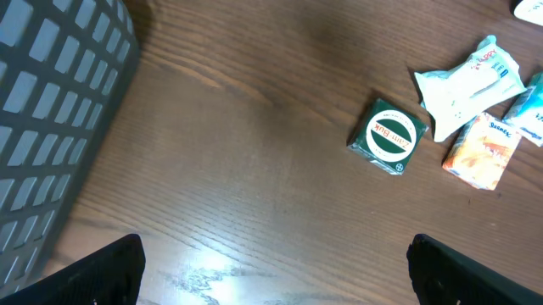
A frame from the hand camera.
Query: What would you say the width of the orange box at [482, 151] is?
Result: Width-wise, the orange box at [482, 151] comes in at 5.7 centimeters.
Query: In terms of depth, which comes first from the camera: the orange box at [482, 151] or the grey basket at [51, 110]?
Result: Comparing how far the orange box at [482, 151] and the grey basket at [51, 110] are from the camera, the nearer is the grey basket.
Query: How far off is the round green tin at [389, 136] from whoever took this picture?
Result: Looking through the camera, the round green tin at [389, 136] is about 29.6 centimeters away.
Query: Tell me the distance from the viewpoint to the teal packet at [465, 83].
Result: The estimated depth of the teal packet at [465, 83] from the camera is 30.0 centimeters.
